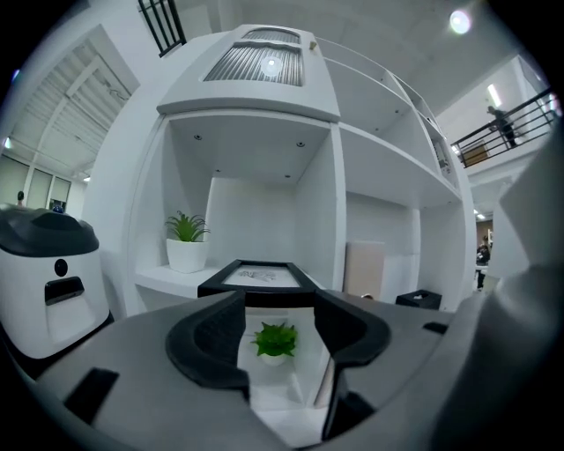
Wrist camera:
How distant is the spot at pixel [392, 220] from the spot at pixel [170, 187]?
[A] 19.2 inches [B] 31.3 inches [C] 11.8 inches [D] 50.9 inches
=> [B] 31.3 inches
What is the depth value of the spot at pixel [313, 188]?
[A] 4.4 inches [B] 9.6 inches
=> [B] 9.6 inches
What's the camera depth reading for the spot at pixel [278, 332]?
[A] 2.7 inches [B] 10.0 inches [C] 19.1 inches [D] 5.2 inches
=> [B] 10.0 inches
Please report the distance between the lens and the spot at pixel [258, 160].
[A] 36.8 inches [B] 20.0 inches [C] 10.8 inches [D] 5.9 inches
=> [C] 10.8 inches
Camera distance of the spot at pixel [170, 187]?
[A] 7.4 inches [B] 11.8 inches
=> [A] 7.4 inches
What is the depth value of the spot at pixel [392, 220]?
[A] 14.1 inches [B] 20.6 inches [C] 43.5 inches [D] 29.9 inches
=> [B] 20.6 inches
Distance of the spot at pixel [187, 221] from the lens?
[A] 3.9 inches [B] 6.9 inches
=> [B] 6.9 inches
